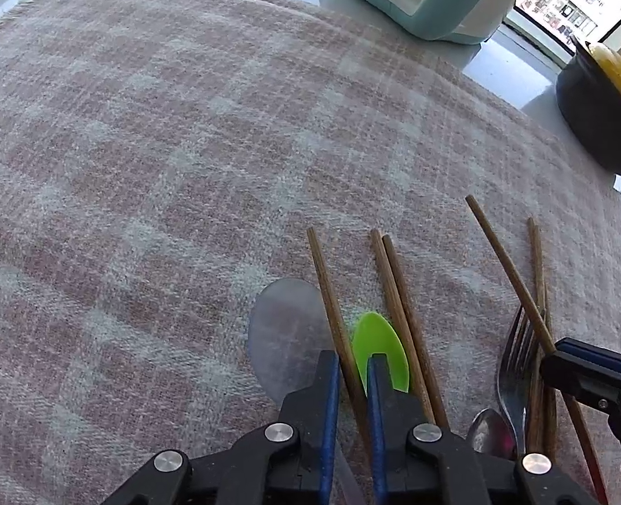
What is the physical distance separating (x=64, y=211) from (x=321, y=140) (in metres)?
0.125

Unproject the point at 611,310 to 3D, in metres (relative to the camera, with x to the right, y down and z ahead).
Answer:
(0.221, 0.040, 0.193)

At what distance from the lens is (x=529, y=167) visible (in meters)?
0.220

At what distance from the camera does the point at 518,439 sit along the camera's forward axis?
135 millimetres

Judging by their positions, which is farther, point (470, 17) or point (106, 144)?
point (470, 17)

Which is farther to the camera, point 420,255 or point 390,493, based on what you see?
point 420,255

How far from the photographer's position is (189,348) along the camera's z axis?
4.71 inches

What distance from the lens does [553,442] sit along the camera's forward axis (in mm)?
135

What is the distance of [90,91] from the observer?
151 millimetres

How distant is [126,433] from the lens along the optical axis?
101 mm

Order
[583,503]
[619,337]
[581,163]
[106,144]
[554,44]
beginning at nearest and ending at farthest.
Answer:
[583,503]
[106,144]
[619,337]
[581,163]
[554,44]

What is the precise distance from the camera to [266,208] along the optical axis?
0.150 metres

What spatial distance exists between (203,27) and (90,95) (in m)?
0.087

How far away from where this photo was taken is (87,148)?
5.45 inches

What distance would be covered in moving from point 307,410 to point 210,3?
0.852 feet

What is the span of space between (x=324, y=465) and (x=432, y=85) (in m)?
0.240

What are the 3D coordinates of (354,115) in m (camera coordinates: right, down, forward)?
(0.023, -0.077, 0.188)

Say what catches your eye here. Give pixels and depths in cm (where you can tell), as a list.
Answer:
- lime-green plastic spoon (379, 332): 13.2 cm
- clear plastic spoon (285, 330)
